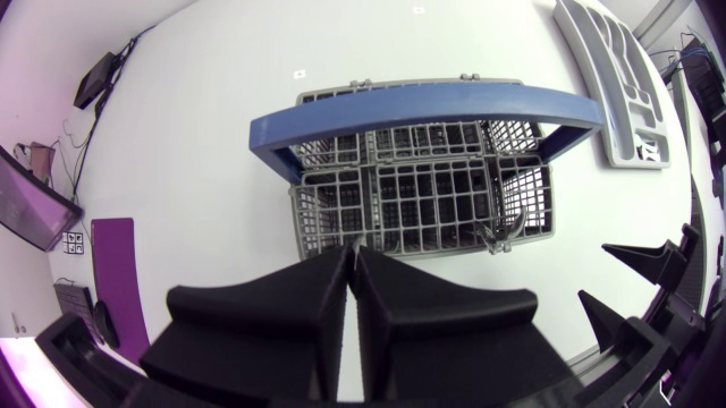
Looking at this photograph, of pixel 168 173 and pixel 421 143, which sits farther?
pixel 168 173

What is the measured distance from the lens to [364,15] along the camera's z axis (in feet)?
1.219

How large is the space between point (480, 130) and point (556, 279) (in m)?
0.260

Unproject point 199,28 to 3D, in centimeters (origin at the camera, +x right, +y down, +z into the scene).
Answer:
(-35.6, -36.3, 43.8)

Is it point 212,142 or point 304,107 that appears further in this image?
point 212,142

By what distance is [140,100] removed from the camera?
1.407 feet

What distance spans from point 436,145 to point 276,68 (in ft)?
1.002

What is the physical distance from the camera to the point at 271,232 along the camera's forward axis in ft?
1.068

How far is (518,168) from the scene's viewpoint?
7.15 inches

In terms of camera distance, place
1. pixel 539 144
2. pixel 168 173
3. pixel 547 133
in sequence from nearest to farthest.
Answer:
pixel 539 144, pixel 547 133, pixel 168 173

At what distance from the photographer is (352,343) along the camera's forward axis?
284 millimetres

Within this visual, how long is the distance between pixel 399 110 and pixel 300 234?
131mm

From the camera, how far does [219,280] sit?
324 mm

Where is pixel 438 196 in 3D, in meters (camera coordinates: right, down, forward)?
(0.064, 0.009, 0.185)

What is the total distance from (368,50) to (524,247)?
0.361 m

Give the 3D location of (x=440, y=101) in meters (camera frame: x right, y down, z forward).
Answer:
(0.036, -0.034, 0.097)

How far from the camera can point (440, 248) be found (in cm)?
18.1

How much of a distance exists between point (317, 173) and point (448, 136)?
113 mm

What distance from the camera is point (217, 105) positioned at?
1.241 ft

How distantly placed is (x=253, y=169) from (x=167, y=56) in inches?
16.88

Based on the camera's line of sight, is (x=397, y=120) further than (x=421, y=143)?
No

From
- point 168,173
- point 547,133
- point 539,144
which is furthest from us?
point 168,173

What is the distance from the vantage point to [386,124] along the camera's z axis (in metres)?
0.102
